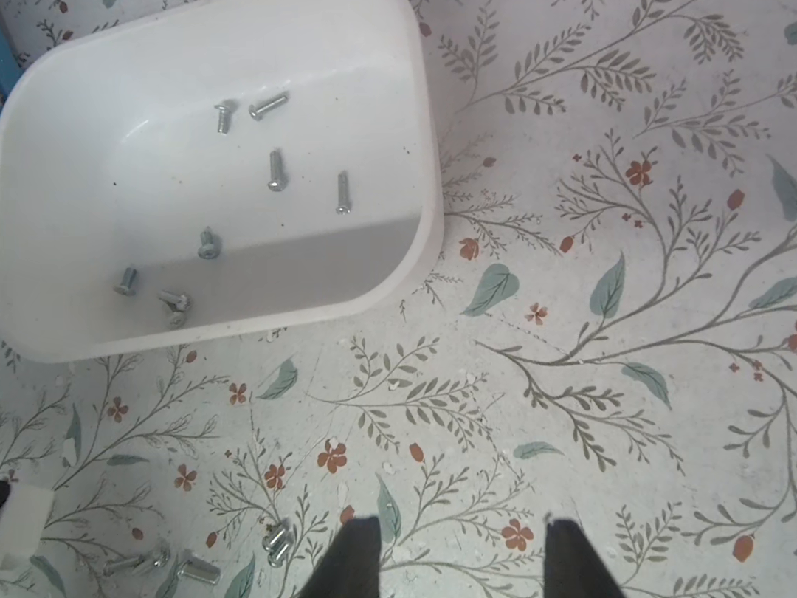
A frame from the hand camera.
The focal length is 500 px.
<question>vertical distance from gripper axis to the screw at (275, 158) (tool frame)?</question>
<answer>Up 0.8 cm</answer>
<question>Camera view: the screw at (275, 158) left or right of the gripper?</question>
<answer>Left</answer>
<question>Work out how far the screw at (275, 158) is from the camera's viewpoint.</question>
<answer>30.5 cm</answer>
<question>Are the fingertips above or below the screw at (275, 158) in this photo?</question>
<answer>Below</answer>
